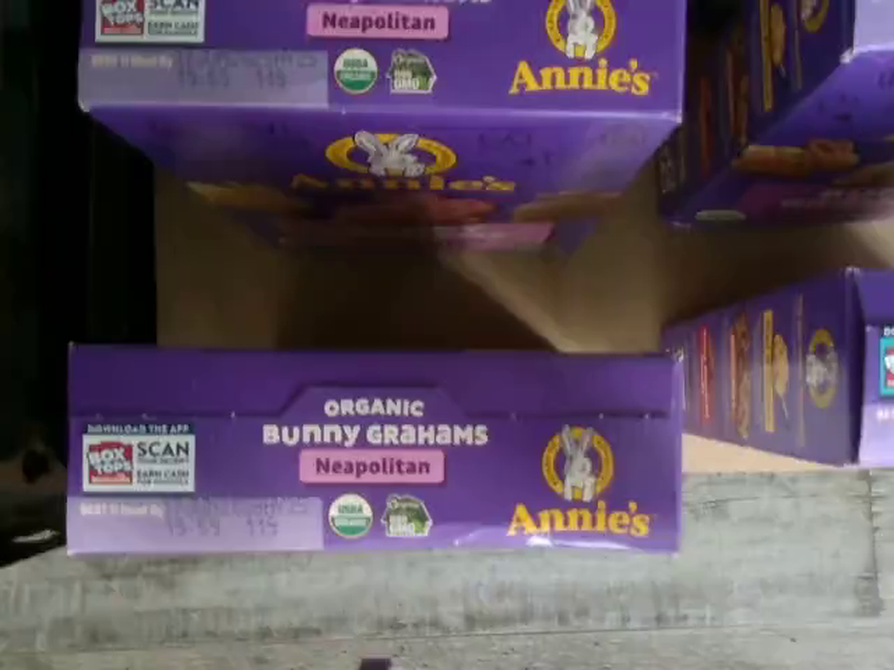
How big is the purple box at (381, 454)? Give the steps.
Actual span ≈ 13.5 cm
Opposite edges: (69, 449), (680, 459)
Span in the image = √((680 − 69)² + (459 − 449)²) = 611 px
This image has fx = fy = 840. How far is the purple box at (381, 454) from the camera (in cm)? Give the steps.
Distance = focal length × actual span ÷ span in the image = 840 × 13.5 ÷ 611 = 18.6 cm
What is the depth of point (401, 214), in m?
0.292
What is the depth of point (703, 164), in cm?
31.8
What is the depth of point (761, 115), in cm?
25.5
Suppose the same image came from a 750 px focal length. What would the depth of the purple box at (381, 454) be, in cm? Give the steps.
Distance = focal length × actual span ÷ span in the image = 750 × 13.5 ÷ 611 = 16.6 cm
